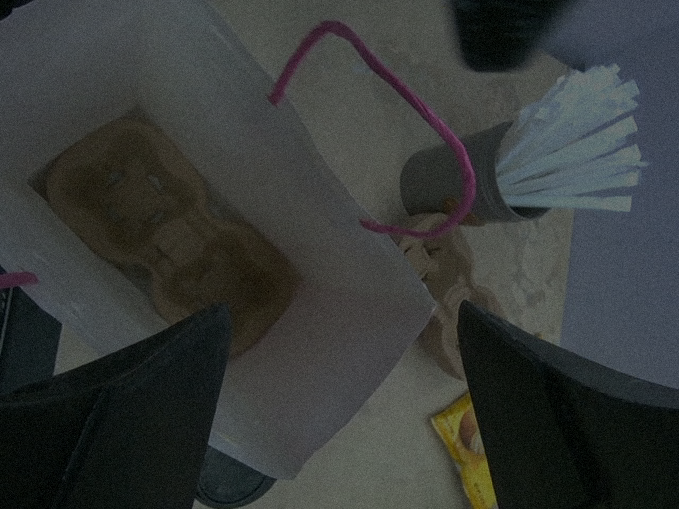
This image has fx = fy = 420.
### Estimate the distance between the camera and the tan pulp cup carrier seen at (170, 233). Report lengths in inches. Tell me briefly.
About 14.4 inches from the camera.

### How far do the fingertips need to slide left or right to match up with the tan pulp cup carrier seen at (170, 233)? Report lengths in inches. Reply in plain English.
Roughly 6.1 inches to the left for the tan pulp cup carrier seen at (170, 233).

